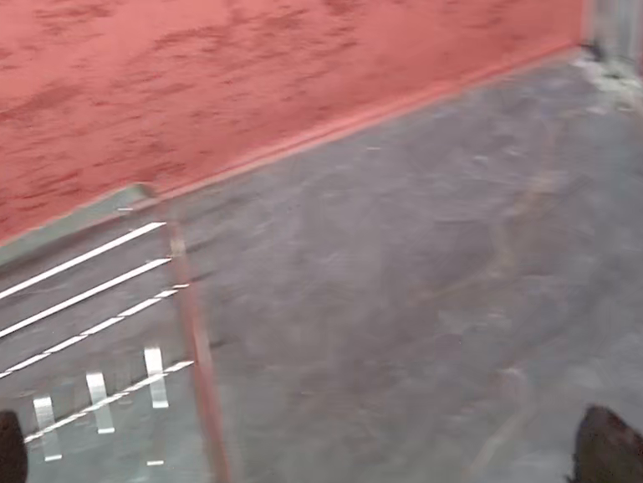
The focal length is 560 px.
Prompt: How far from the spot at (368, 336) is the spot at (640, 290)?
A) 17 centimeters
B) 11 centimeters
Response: A)

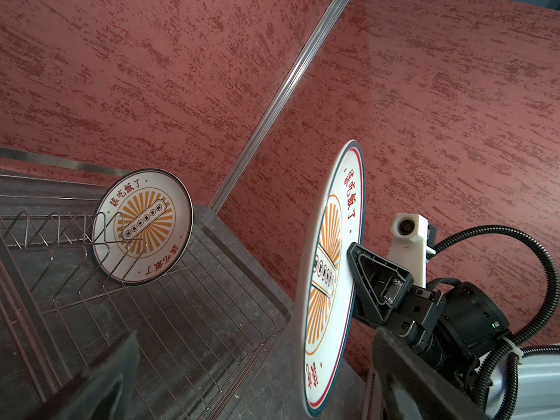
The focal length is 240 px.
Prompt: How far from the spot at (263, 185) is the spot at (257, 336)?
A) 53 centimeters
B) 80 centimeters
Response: A)

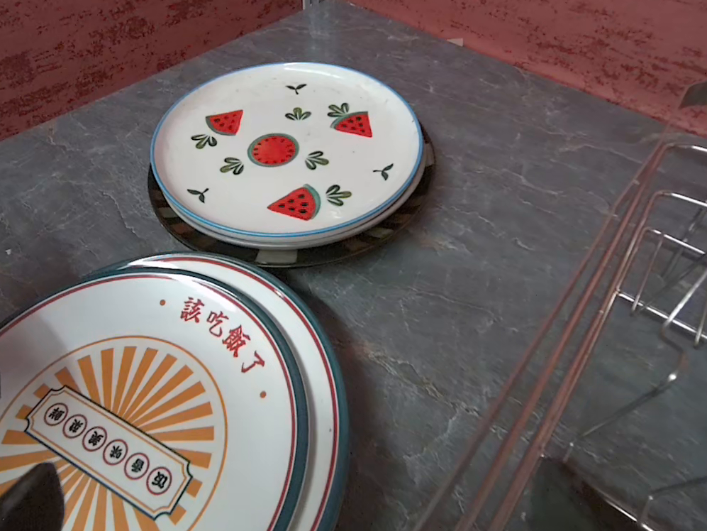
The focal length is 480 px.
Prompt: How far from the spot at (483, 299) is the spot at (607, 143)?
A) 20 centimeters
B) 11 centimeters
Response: A)

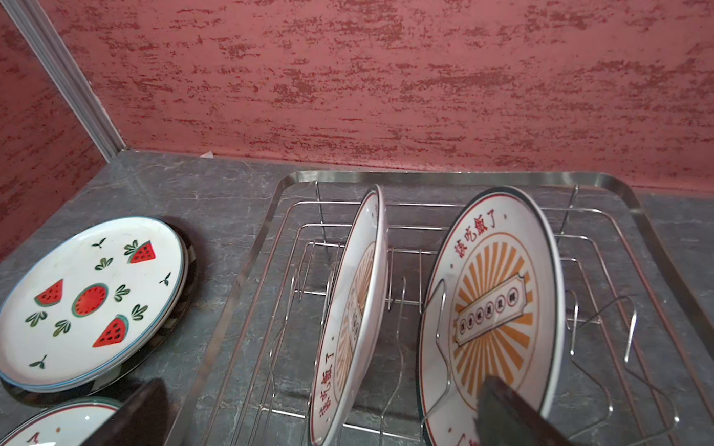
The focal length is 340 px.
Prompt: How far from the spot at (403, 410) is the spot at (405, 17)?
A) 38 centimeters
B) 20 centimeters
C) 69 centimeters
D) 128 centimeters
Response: A)

